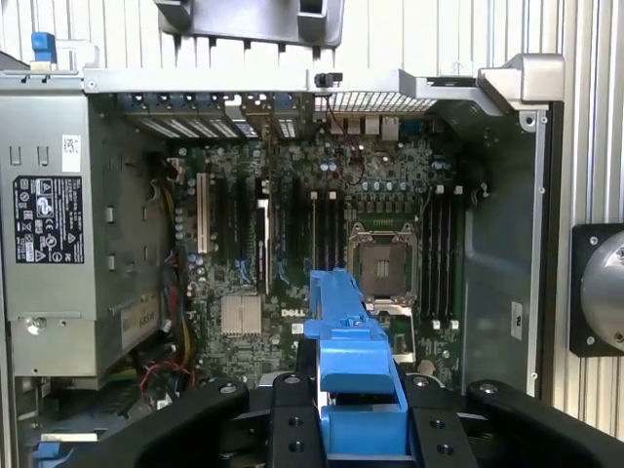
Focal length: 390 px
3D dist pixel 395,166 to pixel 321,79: 7.1 in
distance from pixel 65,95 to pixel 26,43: 9.8 in
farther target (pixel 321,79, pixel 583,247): Pixel 583,247
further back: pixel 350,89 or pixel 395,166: Pixel 395,166
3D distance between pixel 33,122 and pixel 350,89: 9.0 in
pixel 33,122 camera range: 10.8 in
